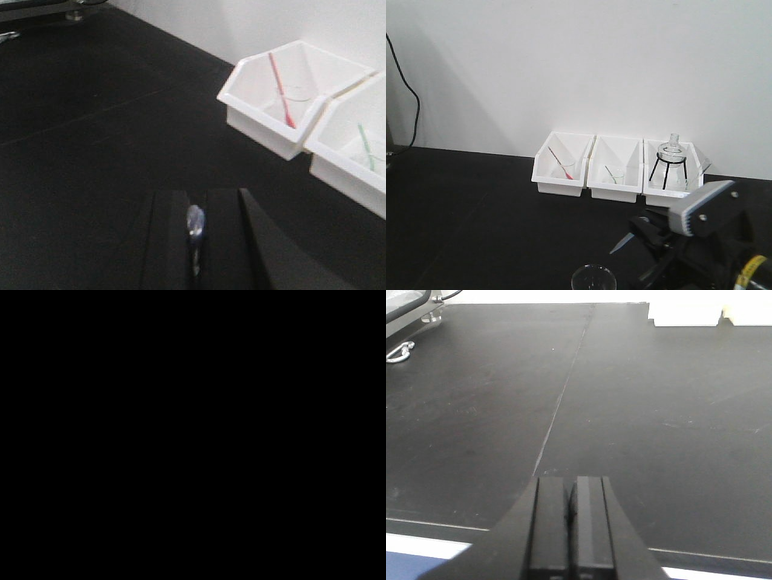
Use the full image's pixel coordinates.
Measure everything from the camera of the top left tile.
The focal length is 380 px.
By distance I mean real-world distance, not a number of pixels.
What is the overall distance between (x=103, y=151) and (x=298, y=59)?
16.07 inches

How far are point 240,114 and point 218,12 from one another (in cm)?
33.0

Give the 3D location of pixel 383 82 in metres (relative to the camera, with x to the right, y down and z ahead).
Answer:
(0.328, -0.108, 0.659)

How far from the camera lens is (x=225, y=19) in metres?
0.84

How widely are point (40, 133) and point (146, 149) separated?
17.7 centimetres

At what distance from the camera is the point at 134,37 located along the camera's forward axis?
1.04m

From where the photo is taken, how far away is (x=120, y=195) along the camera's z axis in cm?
53.4

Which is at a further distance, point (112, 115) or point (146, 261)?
point (112, 115)

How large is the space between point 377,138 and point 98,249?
1.613 feet

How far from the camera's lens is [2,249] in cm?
44.5

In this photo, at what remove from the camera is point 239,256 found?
8.7 centimetres

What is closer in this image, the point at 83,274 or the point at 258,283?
the point at 258,283

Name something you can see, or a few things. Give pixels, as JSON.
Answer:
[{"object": "clear dropper", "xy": [195, 223]}]

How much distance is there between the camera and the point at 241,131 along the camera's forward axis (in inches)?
25.63

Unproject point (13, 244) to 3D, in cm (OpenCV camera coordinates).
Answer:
(-20.5, 11.3, 45.3)

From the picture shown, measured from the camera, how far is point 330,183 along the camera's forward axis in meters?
0.56

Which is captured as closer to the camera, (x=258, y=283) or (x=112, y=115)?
(x=258, y=283)

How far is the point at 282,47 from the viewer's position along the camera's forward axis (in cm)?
71.4
